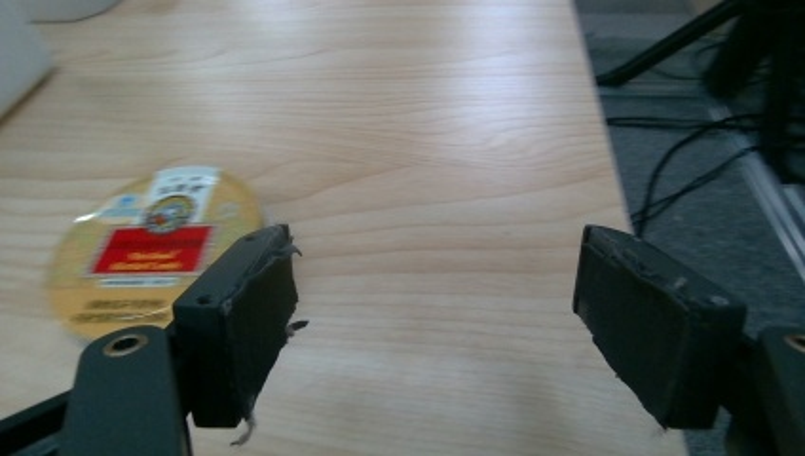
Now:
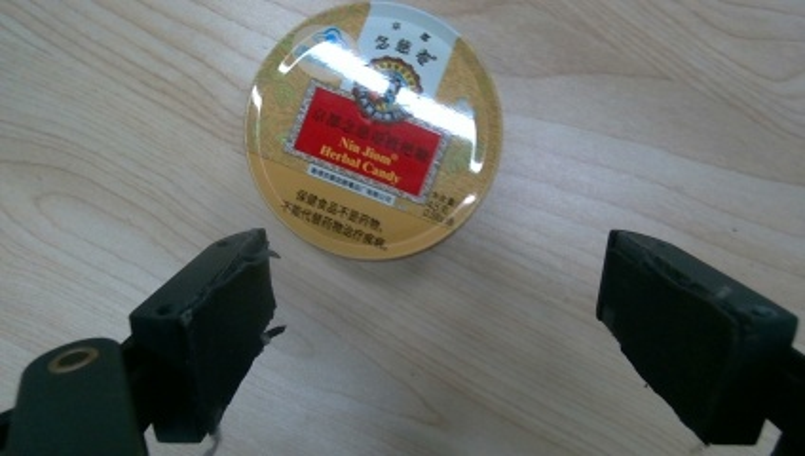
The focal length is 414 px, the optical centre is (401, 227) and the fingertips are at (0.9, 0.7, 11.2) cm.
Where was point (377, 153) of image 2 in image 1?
[162, 254]
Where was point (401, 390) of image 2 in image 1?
out of view
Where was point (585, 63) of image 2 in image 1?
[344, 177]
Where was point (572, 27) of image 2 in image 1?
[328, 162]
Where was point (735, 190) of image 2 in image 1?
[492, 209]
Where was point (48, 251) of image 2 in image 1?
out of view
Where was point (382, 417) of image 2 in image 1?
out of view
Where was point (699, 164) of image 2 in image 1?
[455, 203]
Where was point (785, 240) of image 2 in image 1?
[552, 226]
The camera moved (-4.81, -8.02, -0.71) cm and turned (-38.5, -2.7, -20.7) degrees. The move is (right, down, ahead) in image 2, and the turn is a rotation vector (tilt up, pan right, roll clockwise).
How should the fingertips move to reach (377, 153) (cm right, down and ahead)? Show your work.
Match in image 1: (162, 254)
Lens distortion: small
Without the rotation = (162, 254) rotated by (38.5, 2.7, 20.7) degrees = (188, -170)
Shift in y = -170 - 153 = -323 px
Pixels from centre = -170 - 227 = -397 px
Depth = (focal length · move down - pixels from centre · move ahead) / shift = (414 · (-8.02) - (-397) · (-0.71)) / (-323) = (-3320.28 - 281.87) / (-323) = -3602.15 / (-323) = 11.2 cm
Right of the camera = (x - centre x) · depth / focal length = (377 - 401) · 11.2 / 414 = -0.6 cm
Down from the camera = (y - centre y) · depth / focal length = (153 - 227) · 11.2 / 414 = -2.0 cm
From the fingertips = (right, down, depth) - fingertips = (-0.6, -2.0, 11.2) - (0.9, 0.7, 11.2) = (-1.5, -2.7, 0.0) cm
If I closed now, would that point be between the fingertips? no
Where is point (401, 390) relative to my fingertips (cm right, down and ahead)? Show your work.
Match in image 1: out of view, so can't triangulate
Depth ≈ 13.5 cm
Right of the camera = (x - centre x) · depth / focal length = (401 - 401) · 13.5 / 414 = 0.0 cm
Down from the camera = (y - centre y) · depth / focal length = (390 - 227) · 13.5 / 414 = 5.3 cm
From the fingertips = (right, down, depth) - fingertips = (0.0, 5.3, 13.5) - (0.9, 0.7, 11.2) = (-0.9, 4.6, 2.3) cm
If I closed now, would that point be between the fingertips? no
